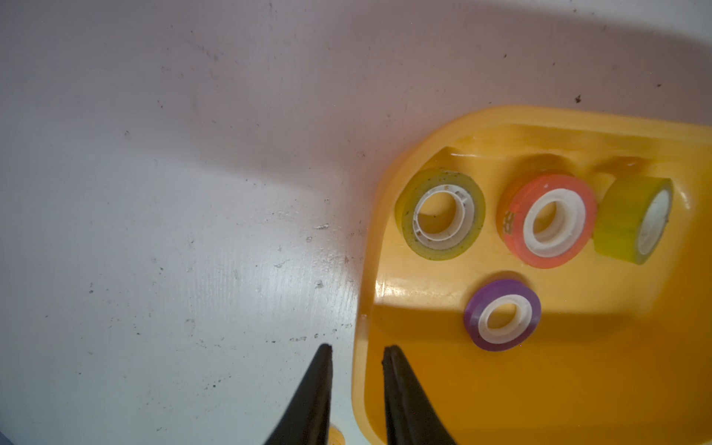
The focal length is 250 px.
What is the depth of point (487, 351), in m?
0.188
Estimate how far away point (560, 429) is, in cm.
15.0
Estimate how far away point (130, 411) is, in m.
0.185
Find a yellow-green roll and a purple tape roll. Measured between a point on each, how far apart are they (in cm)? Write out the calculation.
Yellow-green roll: at (636, 204), depth ≈ 14.5 cm
Purple tape roll: at (500, 292), depth ≈ 17.4 cm
Offset in the image plane ≈ 8.4 cm
Depth offset = 17.4 − 14.5 = 2.9 cm
Total distance = √(offset in the image plane² + depth offset²) = √(8.4² + 2.9²) = 8.9 cm
